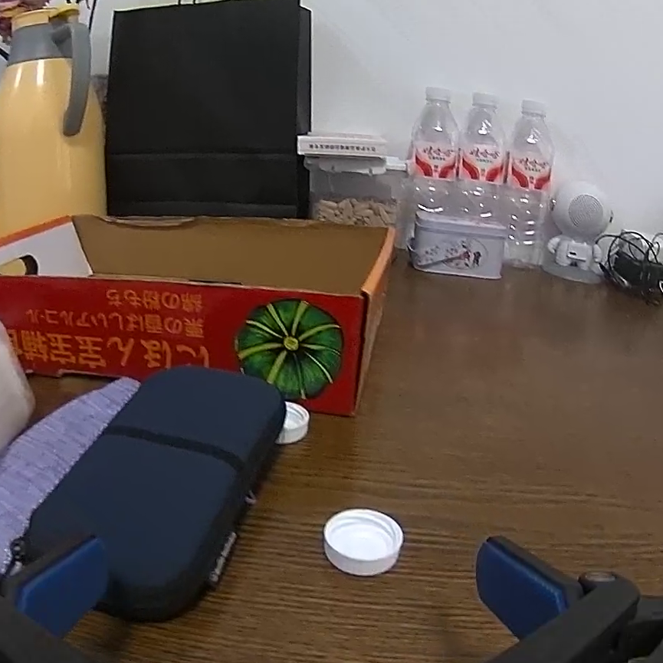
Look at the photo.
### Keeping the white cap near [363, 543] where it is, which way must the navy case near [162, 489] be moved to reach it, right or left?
Right

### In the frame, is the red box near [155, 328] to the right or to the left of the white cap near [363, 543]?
Left

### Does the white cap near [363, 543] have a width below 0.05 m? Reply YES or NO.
YES

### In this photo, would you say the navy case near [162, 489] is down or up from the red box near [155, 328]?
Down

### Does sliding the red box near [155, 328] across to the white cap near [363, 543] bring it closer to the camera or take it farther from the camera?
Closer

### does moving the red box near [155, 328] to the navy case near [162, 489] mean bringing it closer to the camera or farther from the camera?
Closer

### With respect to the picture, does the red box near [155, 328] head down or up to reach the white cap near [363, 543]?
Down

